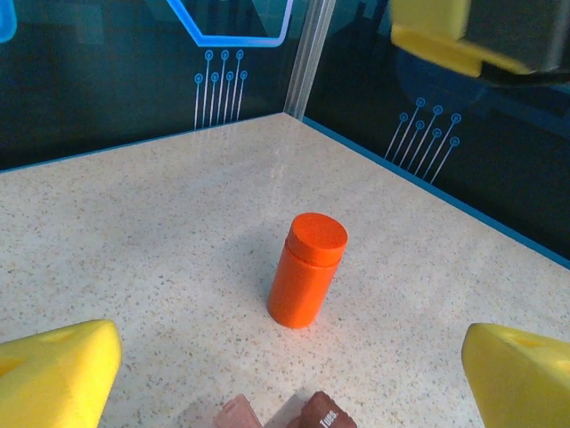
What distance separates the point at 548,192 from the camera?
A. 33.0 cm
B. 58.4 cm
B

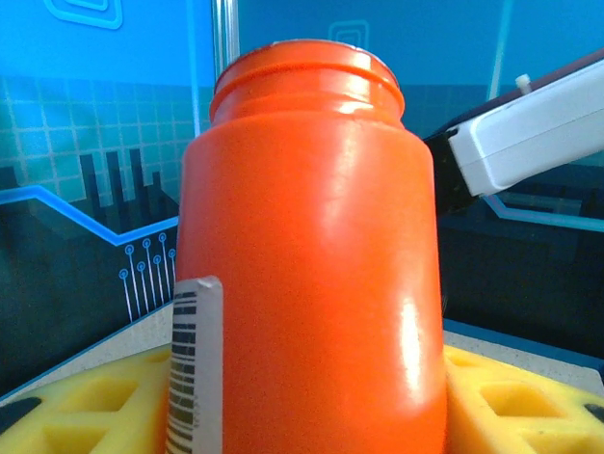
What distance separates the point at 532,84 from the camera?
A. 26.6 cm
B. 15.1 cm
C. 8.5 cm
A

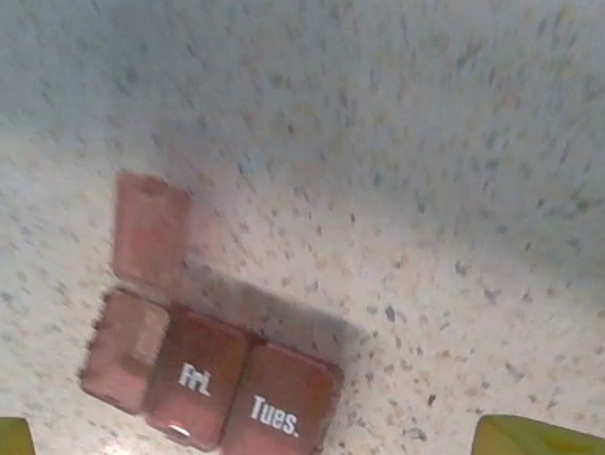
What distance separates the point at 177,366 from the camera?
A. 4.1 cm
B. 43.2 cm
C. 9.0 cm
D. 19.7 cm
D

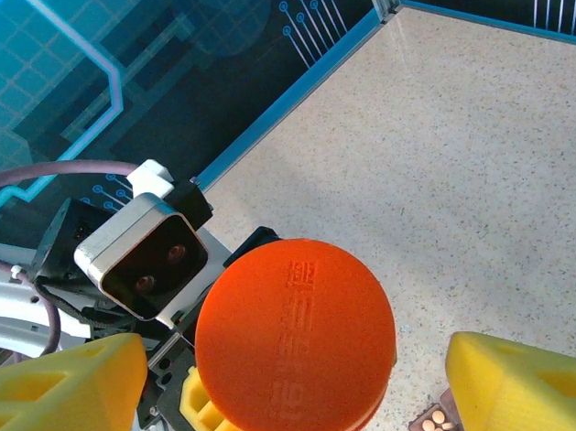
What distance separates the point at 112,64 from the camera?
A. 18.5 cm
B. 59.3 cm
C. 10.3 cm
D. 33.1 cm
B

